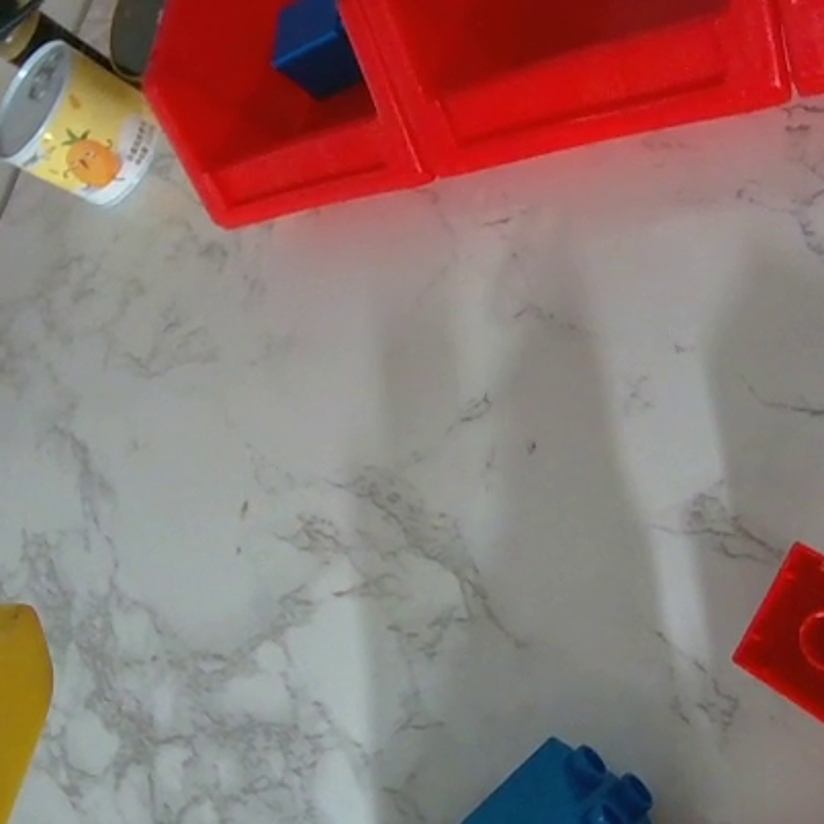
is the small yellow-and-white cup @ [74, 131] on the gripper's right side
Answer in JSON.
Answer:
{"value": false}
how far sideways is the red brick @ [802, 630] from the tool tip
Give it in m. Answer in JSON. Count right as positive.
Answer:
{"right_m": 0.080}
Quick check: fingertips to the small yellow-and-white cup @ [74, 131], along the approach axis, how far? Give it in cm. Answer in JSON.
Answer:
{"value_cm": 37.4}
